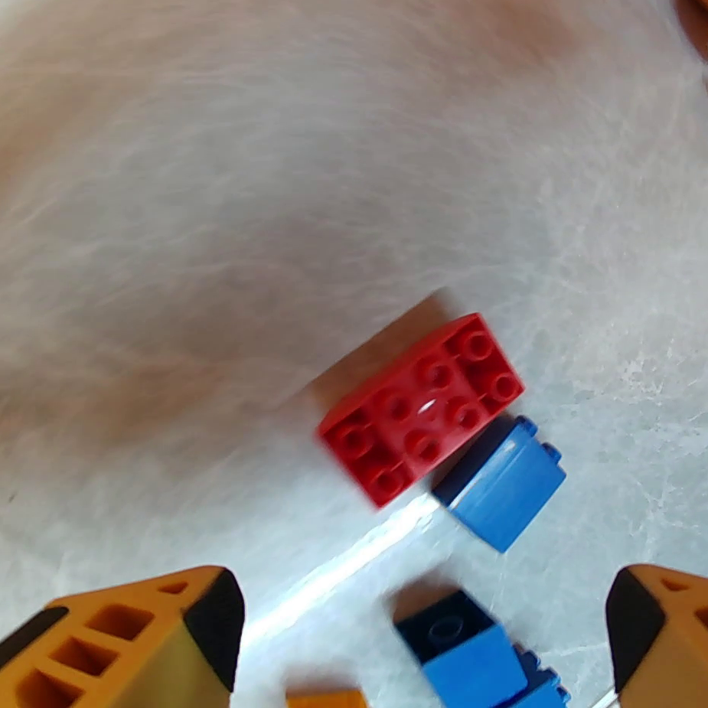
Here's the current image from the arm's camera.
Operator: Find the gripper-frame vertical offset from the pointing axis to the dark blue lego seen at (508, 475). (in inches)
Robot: Down 1.5 inches
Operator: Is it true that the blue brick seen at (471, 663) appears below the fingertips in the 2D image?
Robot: Yes
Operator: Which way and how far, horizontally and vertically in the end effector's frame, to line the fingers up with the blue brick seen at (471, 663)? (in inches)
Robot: Right 1.0 inches / down 3.3 inches
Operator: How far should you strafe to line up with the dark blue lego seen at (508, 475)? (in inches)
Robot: Right 1.6 inches
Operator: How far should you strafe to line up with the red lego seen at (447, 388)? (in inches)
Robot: Right 0.7 inches
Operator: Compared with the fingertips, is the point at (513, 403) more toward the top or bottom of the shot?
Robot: Top
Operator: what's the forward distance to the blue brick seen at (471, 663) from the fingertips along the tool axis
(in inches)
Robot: Roughly 0.7 inches
